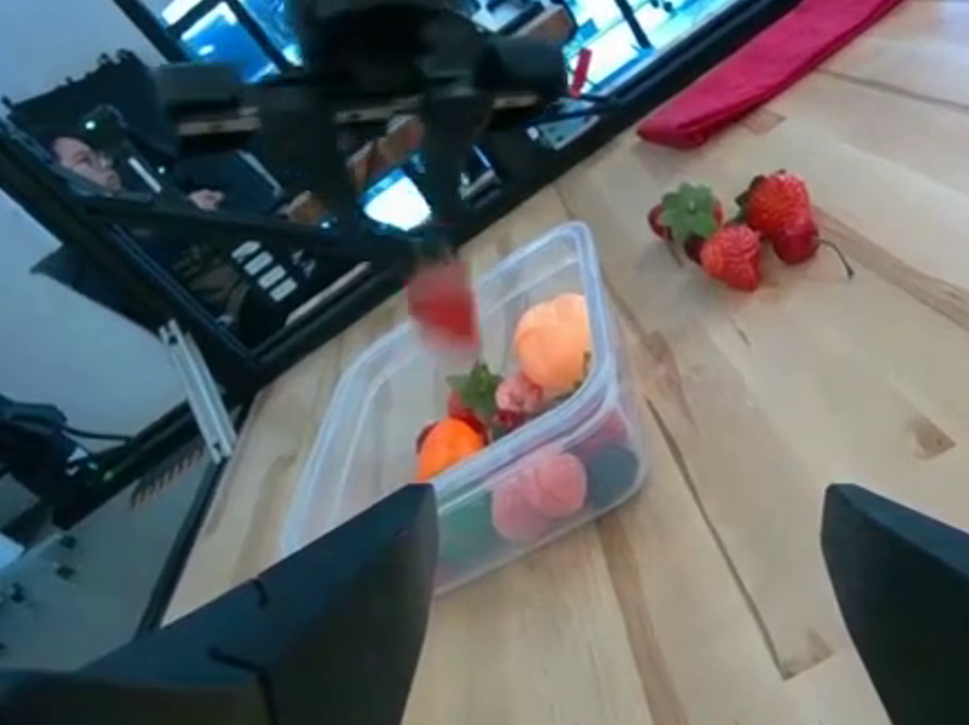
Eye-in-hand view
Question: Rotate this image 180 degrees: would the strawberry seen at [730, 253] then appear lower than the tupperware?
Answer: yes

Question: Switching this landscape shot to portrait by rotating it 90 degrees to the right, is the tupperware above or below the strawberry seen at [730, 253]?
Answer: above

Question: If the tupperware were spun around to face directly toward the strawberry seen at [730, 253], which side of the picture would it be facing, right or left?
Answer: right

